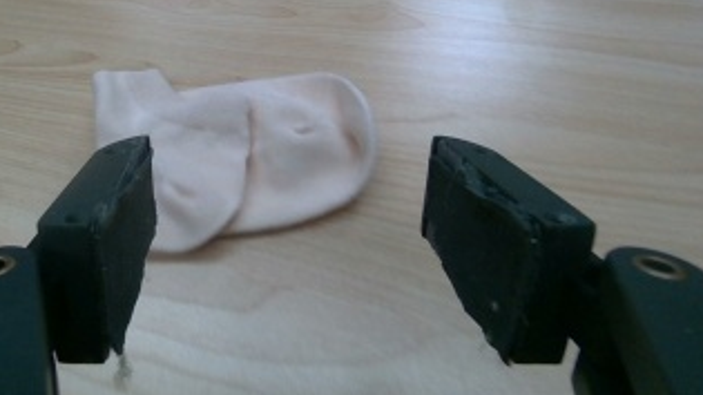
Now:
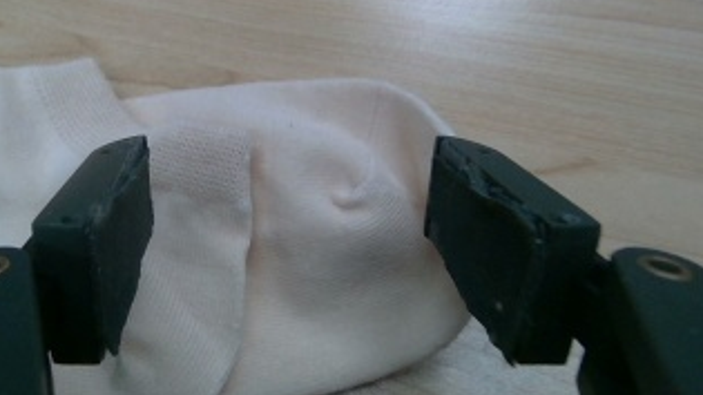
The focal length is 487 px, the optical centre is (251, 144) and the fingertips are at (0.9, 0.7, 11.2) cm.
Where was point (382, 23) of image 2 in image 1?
[333, 47]
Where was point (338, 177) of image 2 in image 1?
[298, 119]
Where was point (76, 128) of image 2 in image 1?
[150, 103]
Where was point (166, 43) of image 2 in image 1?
[199, 63]
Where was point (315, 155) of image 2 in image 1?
[286, 108]
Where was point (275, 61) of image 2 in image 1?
[267, 70]
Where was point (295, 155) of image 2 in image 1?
[276, 112]
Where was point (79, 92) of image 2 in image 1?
[150, 85]
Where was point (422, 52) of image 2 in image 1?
[356, 61]
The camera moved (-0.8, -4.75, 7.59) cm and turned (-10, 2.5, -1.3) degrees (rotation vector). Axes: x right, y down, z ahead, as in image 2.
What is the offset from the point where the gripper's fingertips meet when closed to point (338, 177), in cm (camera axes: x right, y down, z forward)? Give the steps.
Match in image 1: (298, 119)
Lens distortion: small
Corrected for the turn = (298, 119) rotated by (10, -2.5, 1.3) degrees = (279, 33)
Parallax in y = 33 − 177 = -144 px
Pixels from centre = 33 − 144 = -111 px
Depth = (focal length × move down − pixels from centre × move ahead) ÷ parallax = (487 × (-4.75) − (-111) × 7.59) ÷ (-144) = (-2313.25 − (-842.49)) ÷ (-144) = -1470.76 ÷ (-144) = 10.2 cm
Right of the camera = (x − centre x) × depth ÷ focal length = (338 − 251) × 10.2 ÷ 487 = 1.8 cm
Down from the camera = (y − centre y) × depth ÷ focal length = (177 − 144) × 10.2 ÷ 487 = 0.7 cm
Offset = (right, down, depth) − fingertips = (1.8, 0.7, 10.2) − (0.9, 0.7, 11.2) = (0.9, 0.0, -1.0) cm
Between the fingers? yes
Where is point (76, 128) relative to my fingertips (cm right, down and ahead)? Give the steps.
Match in image 1: (150, 103)
Lens distortion: small
Corrected for the turn = (150, 103) rotated by (10, -2.5, 1.3) degrees = (126, 12)
Parallax in y = 12 − 128 = -116 px
Pixels from centre = 12 − 144 = -132 px
Depth = (focal length × move down − pixels from centre × move ahead) ÷ parallax = (487 × (-4.75) − (-132) × 7.59) ÷ (-116) = (-2313.25 − (-1001.88)) ÷ (-116) = -1311.37 ÷ (-116) = 11.3 cm
Right of the camera = (x − centre x) × depth ÷ focal length = (76 − 251) × 11.3 ÷ 487 = -4.1 cm
Down from the camera = (y − centre y) × depth ÷ focal length = (128 − 144) × 11.3 ÷ 487 = -0.4 cm
Offset = (right, down, depth) − fingertips = (-4.1, -0.4, 11.3) − (0.9, 0.7, 11.2) = (-5.0, -1.1, 0.1) cm
Between the fingers? maybe
